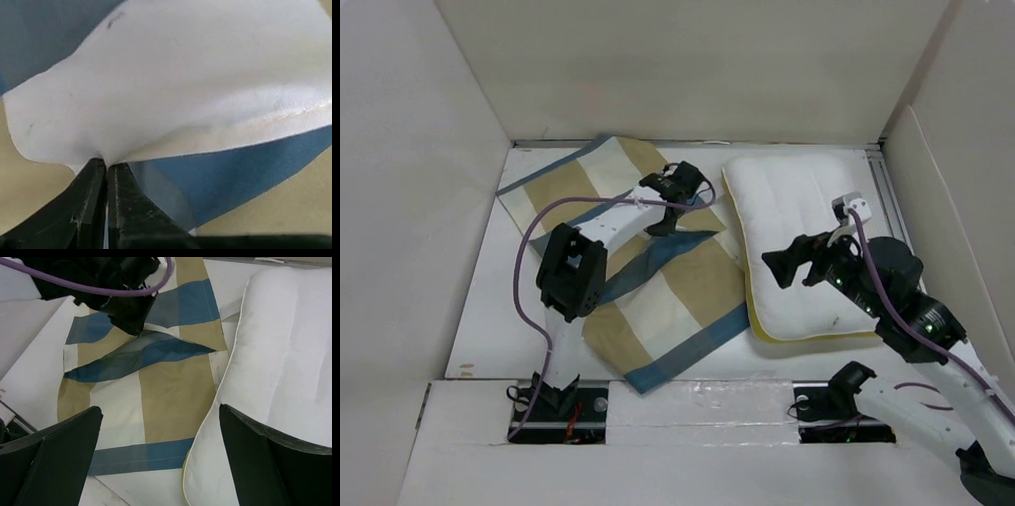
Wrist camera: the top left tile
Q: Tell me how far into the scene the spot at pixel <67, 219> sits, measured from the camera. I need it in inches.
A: It's about 3.4 in away.
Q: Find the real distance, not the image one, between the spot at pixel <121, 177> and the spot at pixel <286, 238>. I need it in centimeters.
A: Roughly 9.0 cm.
